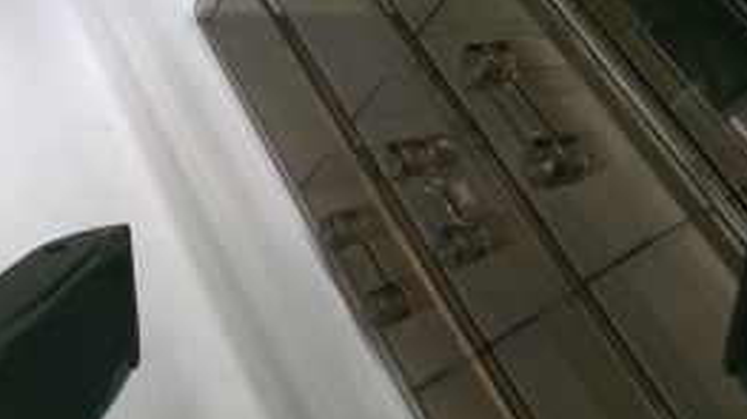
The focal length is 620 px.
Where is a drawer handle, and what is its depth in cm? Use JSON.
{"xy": [343, 223], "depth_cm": 17.6}
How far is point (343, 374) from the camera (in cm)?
17.4
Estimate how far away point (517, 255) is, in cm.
14.4
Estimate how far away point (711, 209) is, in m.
0.114
